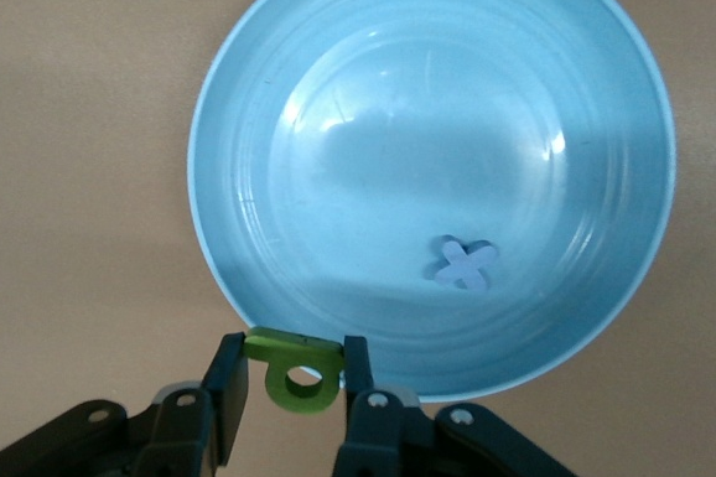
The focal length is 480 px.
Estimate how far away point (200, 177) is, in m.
0.208
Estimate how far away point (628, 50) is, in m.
0.185
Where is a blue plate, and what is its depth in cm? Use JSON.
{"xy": [431, 155], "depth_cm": 21.8}
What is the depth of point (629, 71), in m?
0.188
